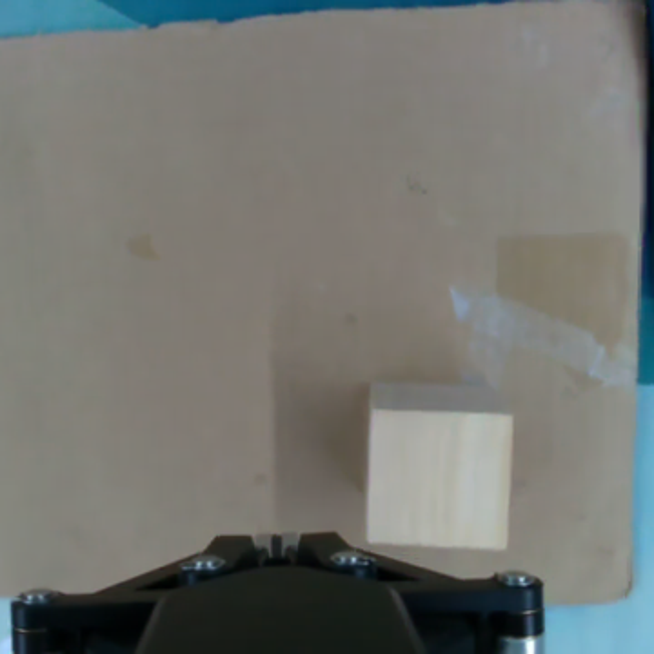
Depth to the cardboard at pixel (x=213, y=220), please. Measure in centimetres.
About 40.7 centimetres.

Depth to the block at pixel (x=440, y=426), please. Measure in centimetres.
About 34.8 centimetres.

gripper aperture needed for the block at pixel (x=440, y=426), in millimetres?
My estimate is 59 millimetres.

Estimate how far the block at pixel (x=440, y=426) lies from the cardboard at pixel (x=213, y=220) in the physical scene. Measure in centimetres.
They're about 15.1 centimetres apart.

